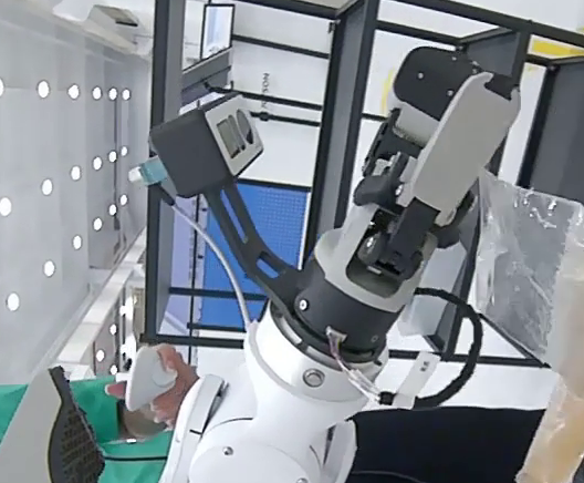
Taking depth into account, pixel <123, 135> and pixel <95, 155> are 0.391 meters apart.
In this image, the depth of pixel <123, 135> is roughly 6.389 meters.
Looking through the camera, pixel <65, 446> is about 0.104 meters away.
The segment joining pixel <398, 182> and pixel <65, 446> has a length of 0.153 meters.
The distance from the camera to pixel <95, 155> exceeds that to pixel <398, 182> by 5.982 meters.
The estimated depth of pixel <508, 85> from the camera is 0.175 meters.
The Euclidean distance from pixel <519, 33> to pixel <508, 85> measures 1.070 meters.
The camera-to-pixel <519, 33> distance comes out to 1.100 meters.
